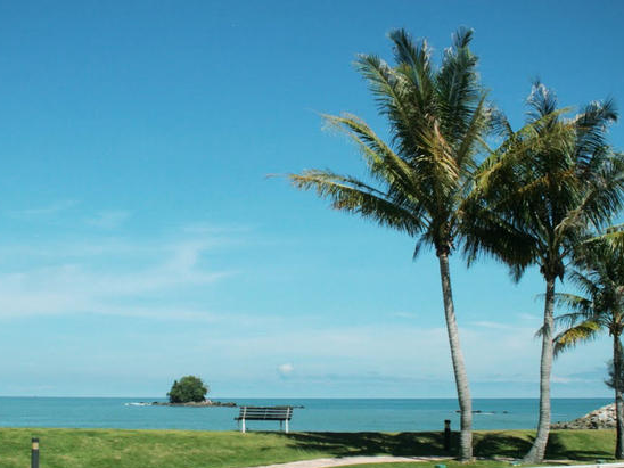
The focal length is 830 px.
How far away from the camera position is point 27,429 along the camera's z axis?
26350 millimetres

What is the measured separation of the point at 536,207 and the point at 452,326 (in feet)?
16.0

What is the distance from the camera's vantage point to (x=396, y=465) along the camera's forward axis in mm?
25329

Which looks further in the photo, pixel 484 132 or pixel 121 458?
pixel 484 132

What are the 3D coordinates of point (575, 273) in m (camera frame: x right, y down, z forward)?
(10.09, 1.58, 33.16)

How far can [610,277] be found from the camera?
3321cm

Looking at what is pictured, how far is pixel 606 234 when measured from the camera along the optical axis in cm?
2980

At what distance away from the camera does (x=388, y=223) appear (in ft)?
97.5

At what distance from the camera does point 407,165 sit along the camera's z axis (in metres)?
28.6

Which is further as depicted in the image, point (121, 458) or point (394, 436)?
point (394, 436)

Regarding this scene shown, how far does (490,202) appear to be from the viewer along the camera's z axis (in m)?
29.4

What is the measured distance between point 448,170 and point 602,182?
5.58 meters

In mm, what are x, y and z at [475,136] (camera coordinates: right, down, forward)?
(5300, -3176, 28183)

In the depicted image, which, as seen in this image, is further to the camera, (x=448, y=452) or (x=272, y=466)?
(x=448, y=452)

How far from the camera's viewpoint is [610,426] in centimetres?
6386

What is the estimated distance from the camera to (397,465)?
25332 millimetres

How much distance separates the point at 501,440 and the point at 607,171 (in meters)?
11.6

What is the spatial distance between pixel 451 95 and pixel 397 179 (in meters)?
3.28

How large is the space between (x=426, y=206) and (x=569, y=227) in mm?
4699

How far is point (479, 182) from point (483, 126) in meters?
2.02

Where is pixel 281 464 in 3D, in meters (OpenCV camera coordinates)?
(-0.96, 7.37, 26.23)
